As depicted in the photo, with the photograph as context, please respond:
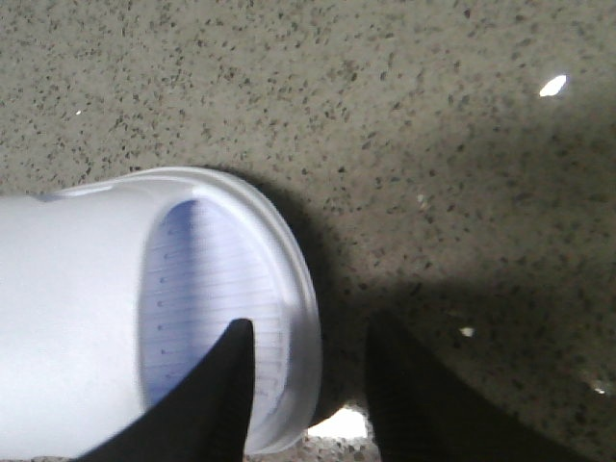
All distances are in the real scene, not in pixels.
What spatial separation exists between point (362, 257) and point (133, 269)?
72 mm

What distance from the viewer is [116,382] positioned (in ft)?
0.439

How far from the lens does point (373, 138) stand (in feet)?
0.534

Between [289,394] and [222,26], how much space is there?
0.147 m

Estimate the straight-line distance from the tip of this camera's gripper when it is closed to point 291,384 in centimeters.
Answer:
2.0

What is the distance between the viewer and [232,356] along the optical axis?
0.092m

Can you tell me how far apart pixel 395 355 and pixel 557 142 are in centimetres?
9.0

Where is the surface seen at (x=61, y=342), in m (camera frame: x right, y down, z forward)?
(-0.073, 0.035, 0.138)

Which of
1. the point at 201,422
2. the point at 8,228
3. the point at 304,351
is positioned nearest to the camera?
the point at 201,422

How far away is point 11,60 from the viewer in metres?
0.244

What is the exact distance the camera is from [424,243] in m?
0.151

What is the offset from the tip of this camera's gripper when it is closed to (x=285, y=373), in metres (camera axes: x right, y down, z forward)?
(-0.008, 0.011, 0.014)

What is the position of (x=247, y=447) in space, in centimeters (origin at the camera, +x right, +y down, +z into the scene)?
(-1.8, 6.5, 13.6)

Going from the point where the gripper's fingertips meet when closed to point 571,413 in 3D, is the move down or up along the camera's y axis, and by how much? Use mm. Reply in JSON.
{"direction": "down", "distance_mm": 20}

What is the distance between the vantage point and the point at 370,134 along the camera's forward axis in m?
0.164

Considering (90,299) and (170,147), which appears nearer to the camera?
(90,299)

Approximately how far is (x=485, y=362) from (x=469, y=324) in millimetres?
11

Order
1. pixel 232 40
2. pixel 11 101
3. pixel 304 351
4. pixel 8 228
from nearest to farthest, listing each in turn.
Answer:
pixel 304 351, pixel 8 228, pixel 232 40, pixel 11 101

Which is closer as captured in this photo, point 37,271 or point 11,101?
point 37,271

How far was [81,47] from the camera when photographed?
22.6 cm

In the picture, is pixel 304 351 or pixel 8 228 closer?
pixel 304 351

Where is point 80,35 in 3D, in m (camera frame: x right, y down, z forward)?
(-0.111, -0.089, 0.228)

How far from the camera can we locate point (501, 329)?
0.138 metres

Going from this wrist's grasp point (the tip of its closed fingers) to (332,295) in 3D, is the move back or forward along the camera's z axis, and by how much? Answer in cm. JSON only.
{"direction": "forward", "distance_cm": 4.3}

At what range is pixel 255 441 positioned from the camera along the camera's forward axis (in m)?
0.135

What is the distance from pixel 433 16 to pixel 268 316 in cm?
11.5

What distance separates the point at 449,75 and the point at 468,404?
0.375ft
